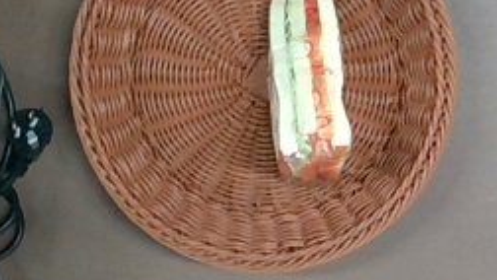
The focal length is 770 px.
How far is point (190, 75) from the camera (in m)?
0.615
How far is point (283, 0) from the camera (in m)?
0.577
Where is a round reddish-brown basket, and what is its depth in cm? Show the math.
Location: (170, 50)
Endpoints: (71, 74), (456, 74)
Apparent size = 456 − 71 = 385 px
Real size ≈ 28.9 cm
Distance from the camera = focal length × real size / apparent size = 770 × 28.9 / 385 = 57.8 cm
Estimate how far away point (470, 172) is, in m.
0.637
